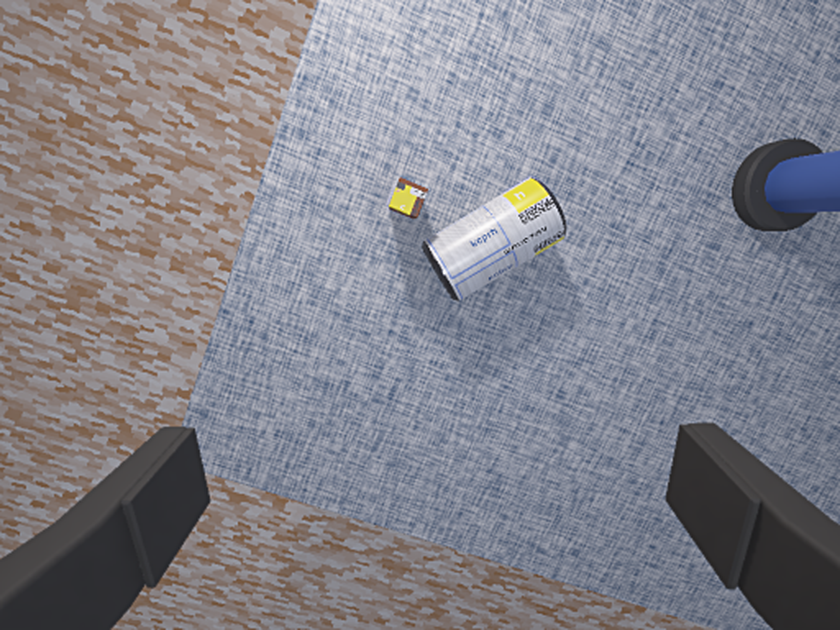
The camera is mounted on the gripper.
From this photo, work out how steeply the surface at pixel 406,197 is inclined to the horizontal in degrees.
0°
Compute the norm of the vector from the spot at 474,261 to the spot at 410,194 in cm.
8.0cm
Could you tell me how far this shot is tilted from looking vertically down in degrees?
12°
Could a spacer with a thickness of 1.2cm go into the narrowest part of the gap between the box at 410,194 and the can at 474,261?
Yes
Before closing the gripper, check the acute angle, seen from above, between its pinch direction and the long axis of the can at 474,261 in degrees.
29°
